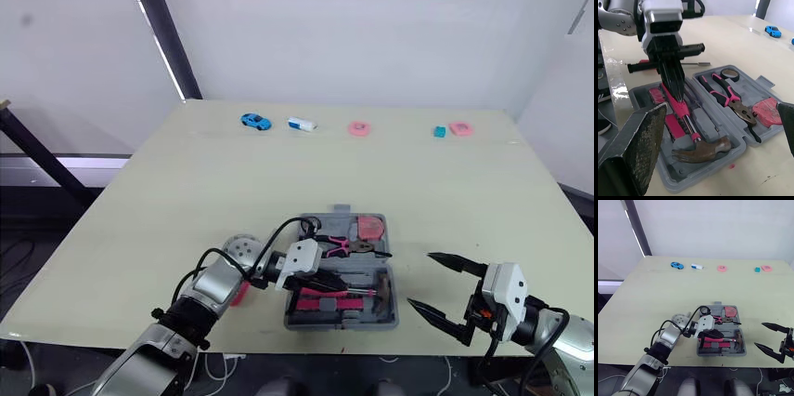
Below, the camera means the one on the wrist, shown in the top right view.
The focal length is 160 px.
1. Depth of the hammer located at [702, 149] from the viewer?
20.7 cm
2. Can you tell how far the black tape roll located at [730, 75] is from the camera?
36.1 cm
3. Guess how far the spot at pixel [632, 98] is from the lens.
27.5 cm
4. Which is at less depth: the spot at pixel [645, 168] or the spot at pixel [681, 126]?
the spot at pixel [645, 168]
